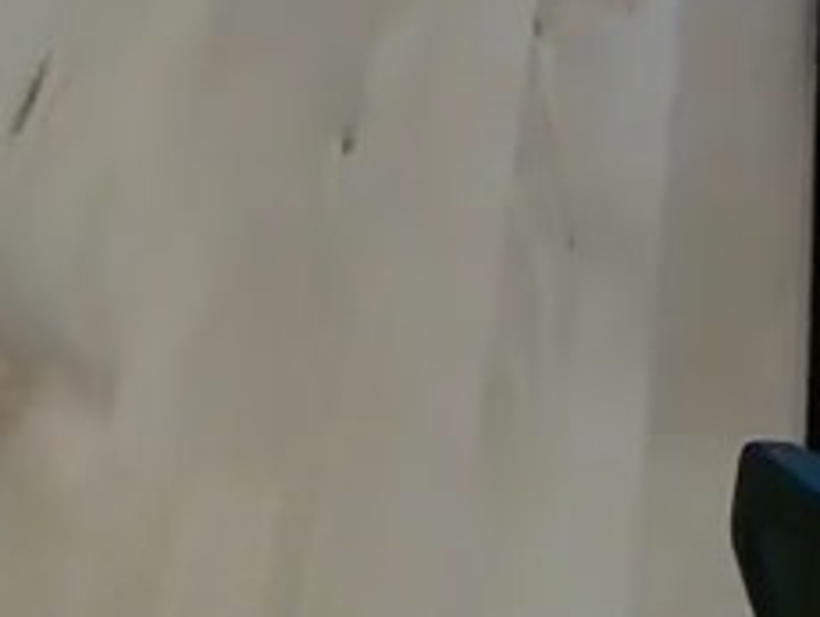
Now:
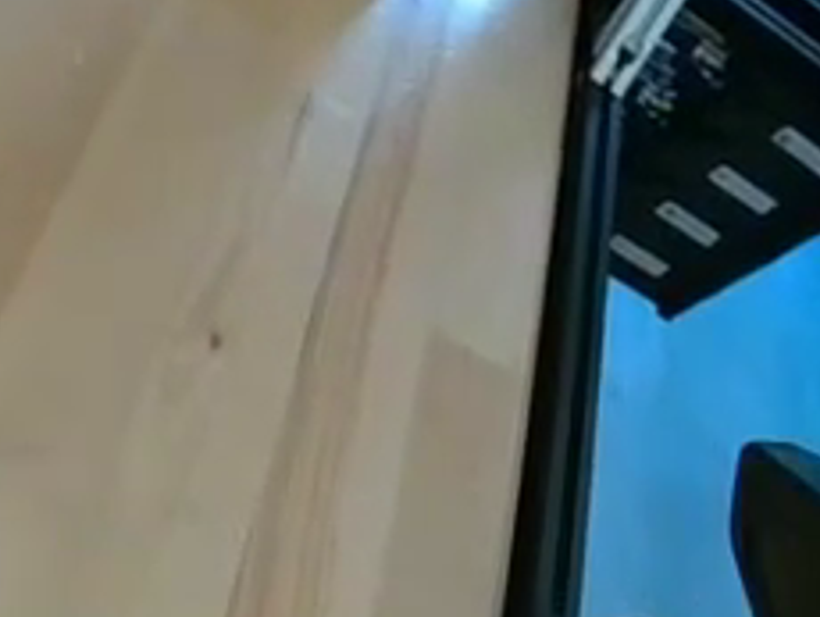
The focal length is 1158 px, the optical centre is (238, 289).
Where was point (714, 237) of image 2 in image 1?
out of view
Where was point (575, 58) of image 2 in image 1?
out of view
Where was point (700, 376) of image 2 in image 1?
out of view
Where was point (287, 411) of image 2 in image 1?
out of view
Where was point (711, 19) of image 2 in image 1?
out of view
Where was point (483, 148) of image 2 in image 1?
out of view
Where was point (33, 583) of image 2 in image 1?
out of view
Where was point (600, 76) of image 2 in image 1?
out of view
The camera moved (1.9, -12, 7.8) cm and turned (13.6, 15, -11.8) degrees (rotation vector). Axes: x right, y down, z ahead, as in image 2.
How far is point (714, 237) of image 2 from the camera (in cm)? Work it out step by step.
In image 1: out of view, so can't triangulate
Estimated depth ~ 72.8 cm
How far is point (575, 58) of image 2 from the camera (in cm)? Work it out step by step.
In image 1: out of view, so can't triangulate
Estimated depth ~ 56.0 cm
